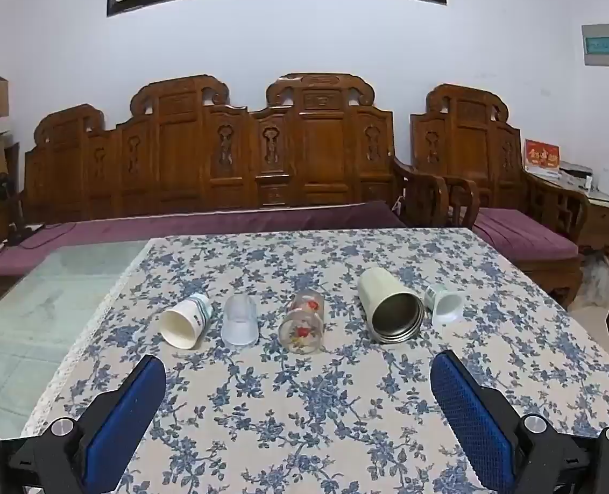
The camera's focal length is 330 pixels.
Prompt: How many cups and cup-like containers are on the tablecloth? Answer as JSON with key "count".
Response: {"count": 5}

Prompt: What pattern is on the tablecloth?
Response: It has blue flowers and leaves on a pale background.

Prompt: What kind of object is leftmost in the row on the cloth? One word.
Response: Cup

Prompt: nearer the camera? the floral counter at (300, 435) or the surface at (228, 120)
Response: The floral counter at (300, 435) is closer.

